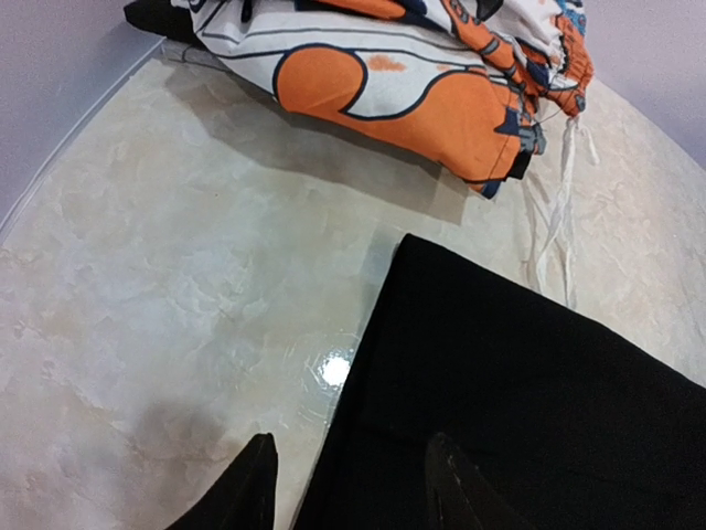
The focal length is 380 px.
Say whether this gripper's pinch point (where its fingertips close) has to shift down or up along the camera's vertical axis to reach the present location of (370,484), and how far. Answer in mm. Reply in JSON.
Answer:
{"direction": "down", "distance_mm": 48}

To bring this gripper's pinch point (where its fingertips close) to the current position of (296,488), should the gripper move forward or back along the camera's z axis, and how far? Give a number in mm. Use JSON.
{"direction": "forward", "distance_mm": 52}

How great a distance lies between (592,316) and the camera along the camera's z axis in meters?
0.22

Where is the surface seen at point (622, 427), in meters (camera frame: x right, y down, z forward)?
(0.178, 0.110, 0.184)

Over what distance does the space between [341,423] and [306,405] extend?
0.02 meters

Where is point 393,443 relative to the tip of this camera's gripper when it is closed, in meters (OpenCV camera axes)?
(0.019, 0.031, 0.065)

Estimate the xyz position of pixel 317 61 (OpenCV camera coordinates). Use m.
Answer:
(-0.015, -0.089, 0.154)

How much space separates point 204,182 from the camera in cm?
19.3

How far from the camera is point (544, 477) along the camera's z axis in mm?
163

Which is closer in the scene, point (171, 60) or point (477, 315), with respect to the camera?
point (477, 315)

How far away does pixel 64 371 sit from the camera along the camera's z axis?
5.47 inches

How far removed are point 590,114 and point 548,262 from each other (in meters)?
0.22

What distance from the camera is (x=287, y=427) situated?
0.508 feet

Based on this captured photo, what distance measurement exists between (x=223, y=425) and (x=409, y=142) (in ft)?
0.52

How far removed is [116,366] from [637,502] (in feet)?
1.06

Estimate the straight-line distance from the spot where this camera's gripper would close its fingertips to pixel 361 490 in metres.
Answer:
0.07

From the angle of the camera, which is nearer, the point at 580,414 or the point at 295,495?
the point at 295,495

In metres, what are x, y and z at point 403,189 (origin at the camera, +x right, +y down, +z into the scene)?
(0.031, -0.041, 0.219)

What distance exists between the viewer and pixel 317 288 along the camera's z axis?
184mm

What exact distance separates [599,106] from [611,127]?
31 millimetres

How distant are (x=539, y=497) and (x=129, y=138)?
0.31 meters

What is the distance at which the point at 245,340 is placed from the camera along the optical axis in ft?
0.55

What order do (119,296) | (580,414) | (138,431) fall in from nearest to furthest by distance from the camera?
(138,431) → (119,296) → (580,414)

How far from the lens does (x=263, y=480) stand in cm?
7.8

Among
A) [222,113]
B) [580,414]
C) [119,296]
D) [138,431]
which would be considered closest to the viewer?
[138,431]

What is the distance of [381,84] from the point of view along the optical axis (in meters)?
0.16

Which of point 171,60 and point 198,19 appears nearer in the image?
point 198,19
